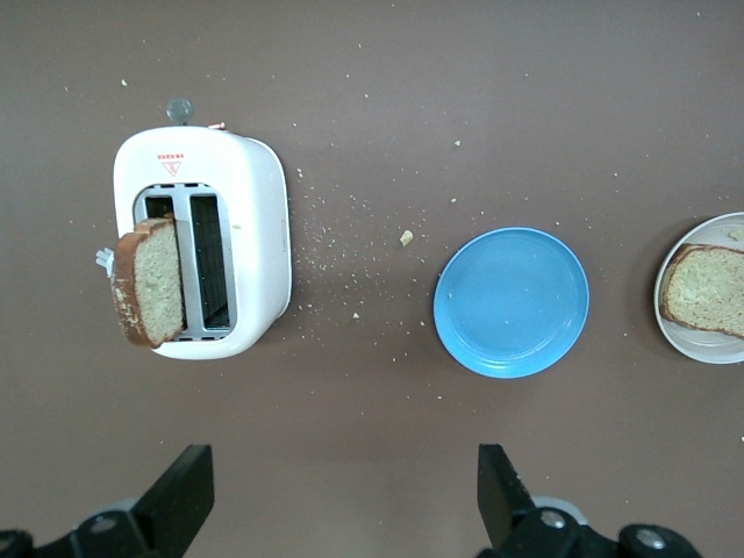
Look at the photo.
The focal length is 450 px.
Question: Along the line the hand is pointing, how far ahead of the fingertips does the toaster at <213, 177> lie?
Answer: 25.3 cm

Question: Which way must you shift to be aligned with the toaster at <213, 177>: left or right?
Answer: Left

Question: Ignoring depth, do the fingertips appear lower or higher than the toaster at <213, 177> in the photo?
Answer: Lower

